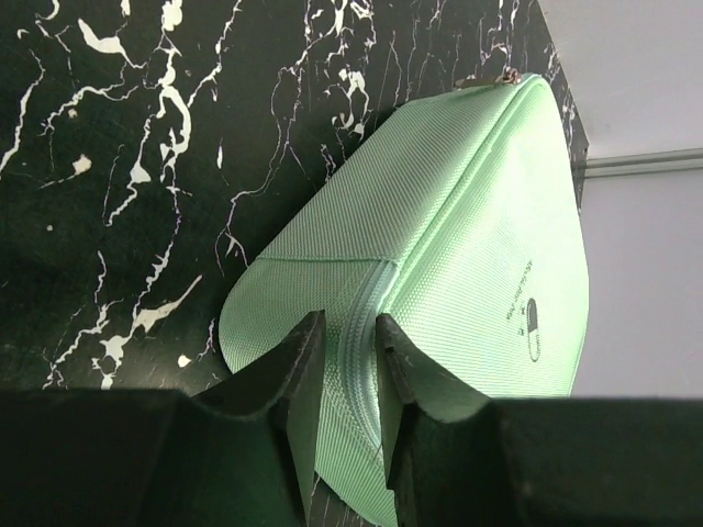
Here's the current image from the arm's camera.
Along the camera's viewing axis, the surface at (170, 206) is 0.18 m out.
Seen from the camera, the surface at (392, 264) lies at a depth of 0.16 m.
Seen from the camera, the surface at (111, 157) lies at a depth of 0.17 m.
